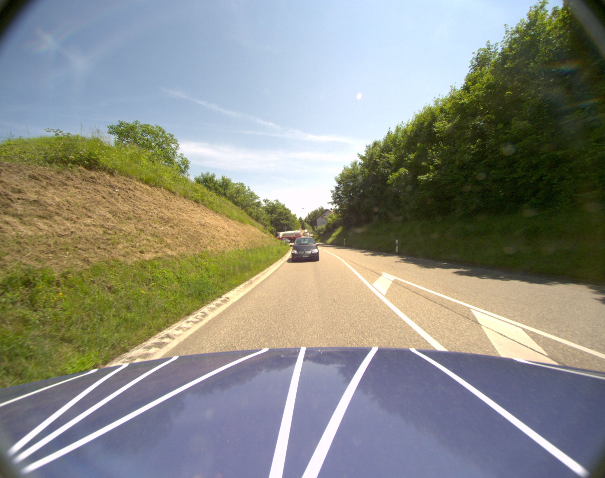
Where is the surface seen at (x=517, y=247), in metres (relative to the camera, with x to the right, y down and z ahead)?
(9.39, 0.29, 9.35)

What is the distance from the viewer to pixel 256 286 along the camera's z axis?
23.9 feet

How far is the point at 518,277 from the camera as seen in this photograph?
739 centimetres

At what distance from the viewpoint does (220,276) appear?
6.07 metres

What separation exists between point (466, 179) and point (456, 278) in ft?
32.3

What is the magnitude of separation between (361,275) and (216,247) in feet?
21.1

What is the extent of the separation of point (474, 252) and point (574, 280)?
4.46 meters

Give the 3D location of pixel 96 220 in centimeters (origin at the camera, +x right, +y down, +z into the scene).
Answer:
(-502, -50, 515)

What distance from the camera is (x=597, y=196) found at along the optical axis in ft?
24.9

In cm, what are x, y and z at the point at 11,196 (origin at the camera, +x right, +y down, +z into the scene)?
(-552, -84, 401)

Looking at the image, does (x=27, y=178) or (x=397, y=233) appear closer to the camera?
(x=27, y=178)

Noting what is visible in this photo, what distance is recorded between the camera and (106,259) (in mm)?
4393

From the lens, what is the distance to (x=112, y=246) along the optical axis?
15.8 feet

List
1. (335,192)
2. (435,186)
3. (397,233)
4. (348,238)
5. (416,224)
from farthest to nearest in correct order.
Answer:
(335,192)
(348,238)
(397,233)
(416,224)
(435,186)

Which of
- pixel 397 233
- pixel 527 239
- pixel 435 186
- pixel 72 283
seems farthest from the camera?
pixel 397 233

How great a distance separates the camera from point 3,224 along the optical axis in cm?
353

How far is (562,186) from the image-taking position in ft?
27.7

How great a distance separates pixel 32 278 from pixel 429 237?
18266mm

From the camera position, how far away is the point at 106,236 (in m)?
4.95

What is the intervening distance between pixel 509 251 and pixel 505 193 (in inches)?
137

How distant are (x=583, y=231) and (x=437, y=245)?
21.5ft

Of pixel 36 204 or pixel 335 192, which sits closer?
pixel 36 204

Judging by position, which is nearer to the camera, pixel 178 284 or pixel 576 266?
pixel 178 284
